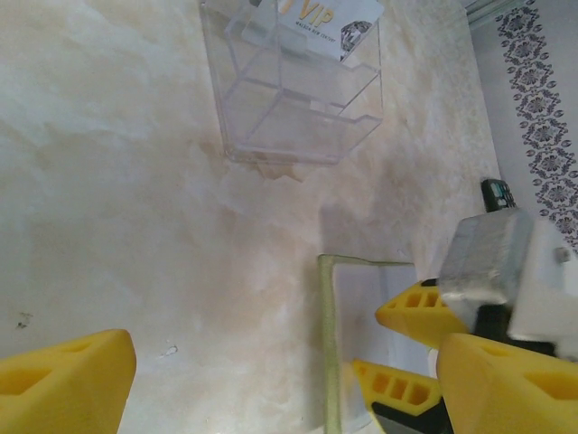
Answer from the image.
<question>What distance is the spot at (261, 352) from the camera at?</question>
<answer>About 19.0 cm</answer>
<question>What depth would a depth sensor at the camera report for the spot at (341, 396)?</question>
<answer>About 20.2 cm</answer>
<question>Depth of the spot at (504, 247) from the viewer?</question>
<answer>About 11.9 cm</answer>
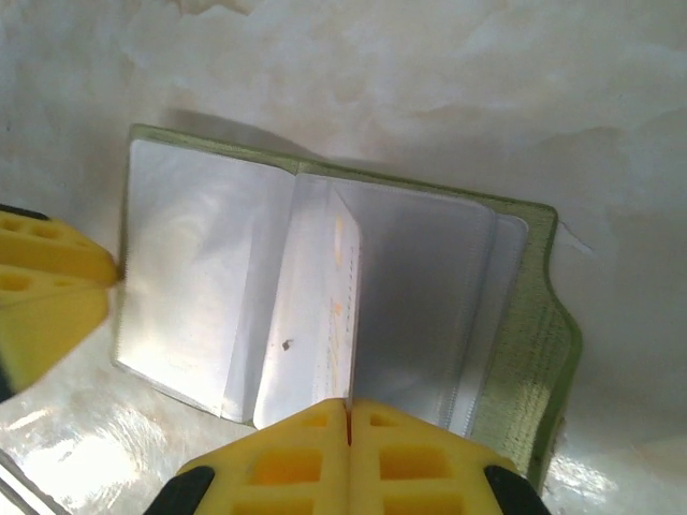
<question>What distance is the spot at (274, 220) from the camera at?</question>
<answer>About 14.6 cm</answer>
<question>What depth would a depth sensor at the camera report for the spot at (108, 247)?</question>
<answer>About 20.4 cm</answer>
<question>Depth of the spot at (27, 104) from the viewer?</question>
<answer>About 22.6 cm</answer>
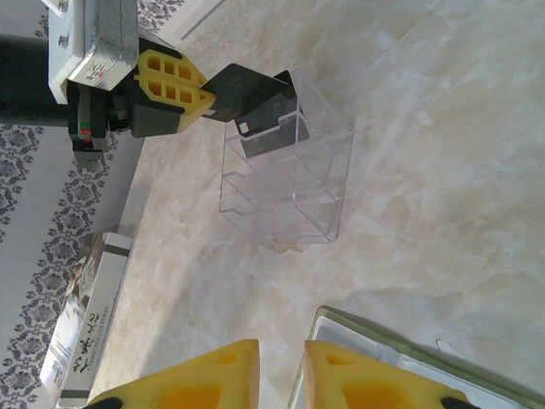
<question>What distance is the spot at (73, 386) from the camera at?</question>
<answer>About 56.7 cm</answer>
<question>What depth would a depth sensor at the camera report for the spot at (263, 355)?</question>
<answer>About 30.7 cm</answer>
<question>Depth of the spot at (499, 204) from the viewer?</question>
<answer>About 20.1 cm</answer>
